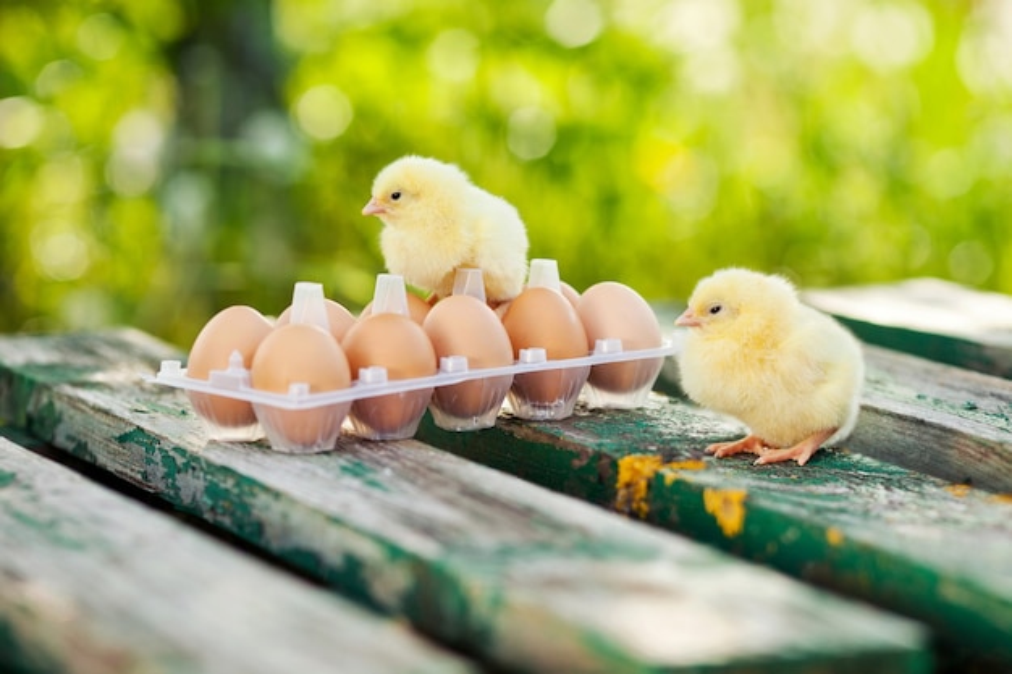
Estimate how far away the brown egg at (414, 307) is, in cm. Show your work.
Edge pixels: (367, 304), (428, 311)
Real span: about 3.0 cm
Span in the image = sqrt((428 - 367)^2 + (311 - 304)^2) = 61 px
Focal length: about 2470 px
Distance from the camera = focal length * real span / span in the image = 2470 * 3.0 / 61 = 121.5 cm
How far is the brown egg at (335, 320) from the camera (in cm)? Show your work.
Edge pixels: (286, 307), (353, 325)
Real span: about 3.2 cm
Span in the image = sqrt((353 - 286)^2 + (325 - 307)^2) = 69 px
Distance from the camera = focal length * real span / span in the image = 2470 * 3.2 / 69 = 114.6 cm
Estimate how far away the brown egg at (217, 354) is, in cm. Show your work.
Edge pixels: (237, 305), (217, 425)
Real span: about 5.4 cm
Span in the image = sqrt((237 - 217)^2 + (425 - 305)^2) = 122 px
Distance from the camera = focal length * real span / span in the image = 2470 * 5.4 / 122 = 109.3 cm
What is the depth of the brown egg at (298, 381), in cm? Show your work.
Edge pixels: (300, 323), (300, 453)
Real span: about 5.6 cm
Span in the image = 453 - 323 = 130 px
Distance from the camera = focal length * real span / span in the image = 2470 * 5.6 / 130 = 106.4 cm
